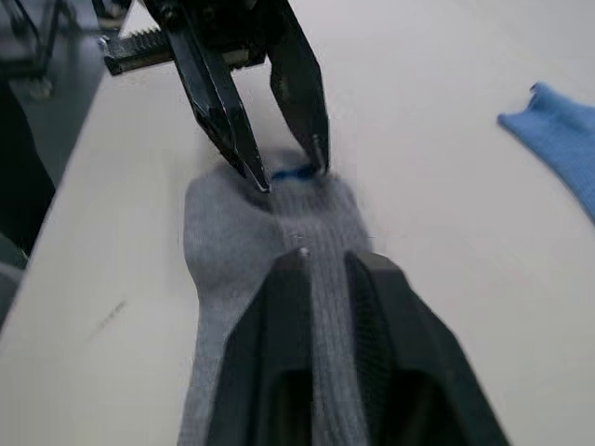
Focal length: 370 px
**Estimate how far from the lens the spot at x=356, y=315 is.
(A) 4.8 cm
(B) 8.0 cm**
(B) 8.0 cm

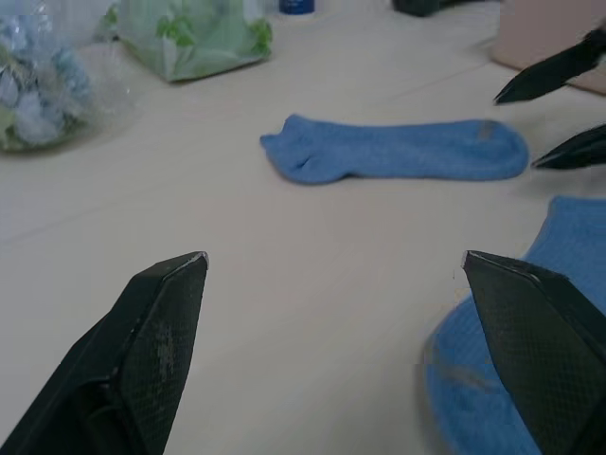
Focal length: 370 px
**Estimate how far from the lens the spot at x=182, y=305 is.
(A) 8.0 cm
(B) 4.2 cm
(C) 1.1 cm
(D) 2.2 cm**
(A) 8.0 cm

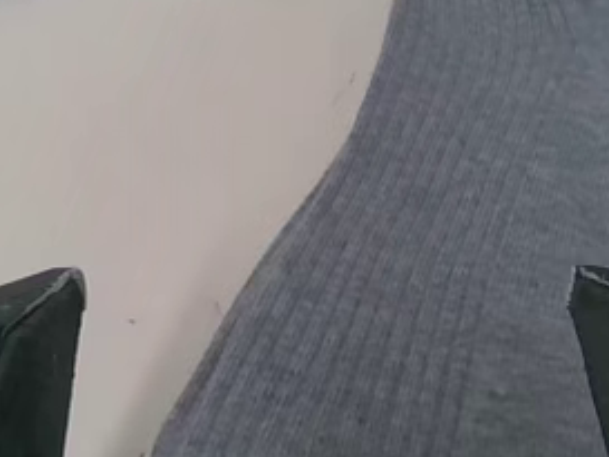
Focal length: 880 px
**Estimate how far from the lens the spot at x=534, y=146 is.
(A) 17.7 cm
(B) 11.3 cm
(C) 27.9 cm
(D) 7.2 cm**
(A) 17.7 cm

